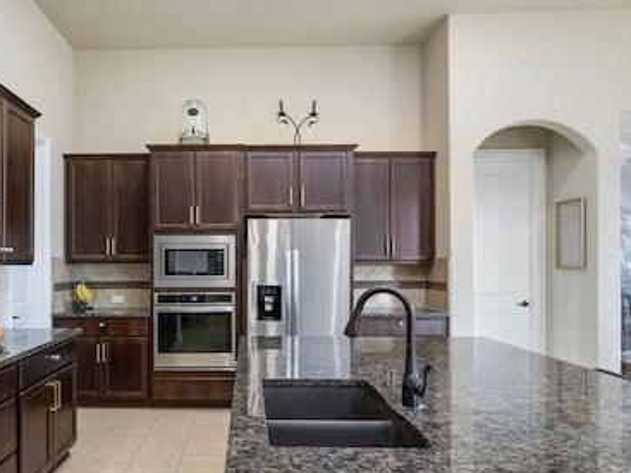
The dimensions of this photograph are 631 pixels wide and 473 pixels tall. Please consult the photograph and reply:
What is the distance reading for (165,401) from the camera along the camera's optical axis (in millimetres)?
4038

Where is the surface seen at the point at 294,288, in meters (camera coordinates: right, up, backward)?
(-0.19, -0.43, -4.09)

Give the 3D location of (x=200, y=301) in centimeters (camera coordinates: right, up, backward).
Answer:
(-98, -55, -405)

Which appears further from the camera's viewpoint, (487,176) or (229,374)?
(487,176)

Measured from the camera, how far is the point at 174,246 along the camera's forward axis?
403 centimetres

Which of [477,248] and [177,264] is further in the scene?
[477,248]

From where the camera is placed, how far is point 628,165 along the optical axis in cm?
533

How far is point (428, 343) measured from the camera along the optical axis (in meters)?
2.48

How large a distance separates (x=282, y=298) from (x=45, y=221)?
2.07m

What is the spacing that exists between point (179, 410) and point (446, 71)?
3.62 metres

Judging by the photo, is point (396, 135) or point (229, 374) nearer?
point (229, 374)

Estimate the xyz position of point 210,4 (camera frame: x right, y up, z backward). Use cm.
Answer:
(-85, 182, -390)

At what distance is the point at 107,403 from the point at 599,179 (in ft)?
14.6

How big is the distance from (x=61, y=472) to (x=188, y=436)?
935 mm

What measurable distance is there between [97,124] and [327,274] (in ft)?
8.61

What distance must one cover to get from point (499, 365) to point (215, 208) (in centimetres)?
275

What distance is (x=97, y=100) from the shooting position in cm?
455

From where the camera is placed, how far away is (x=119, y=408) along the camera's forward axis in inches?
157

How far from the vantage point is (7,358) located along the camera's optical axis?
204 centimetres

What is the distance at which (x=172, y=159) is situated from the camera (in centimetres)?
409

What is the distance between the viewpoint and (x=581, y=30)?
14.7ft
